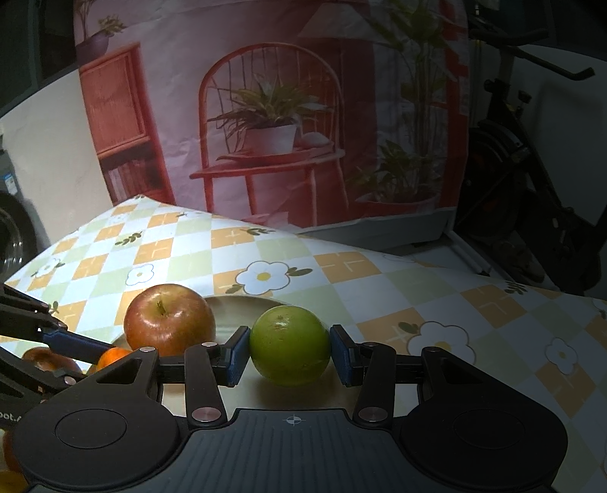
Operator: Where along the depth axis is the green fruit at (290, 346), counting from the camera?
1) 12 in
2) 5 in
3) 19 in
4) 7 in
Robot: 2
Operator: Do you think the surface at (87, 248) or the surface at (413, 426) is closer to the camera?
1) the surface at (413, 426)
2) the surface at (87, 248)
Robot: 1
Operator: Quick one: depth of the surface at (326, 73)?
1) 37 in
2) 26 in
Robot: 2
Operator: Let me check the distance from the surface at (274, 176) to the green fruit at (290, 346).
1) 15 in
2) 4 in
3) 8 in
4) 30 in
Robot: 4
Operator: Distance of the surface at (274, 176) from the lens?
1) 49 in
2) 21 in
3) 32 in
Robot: 3
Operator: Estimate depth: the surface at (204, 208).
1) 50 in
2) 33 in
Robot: 2
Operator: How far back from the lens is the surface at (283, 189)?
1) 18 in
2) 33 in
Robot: 2
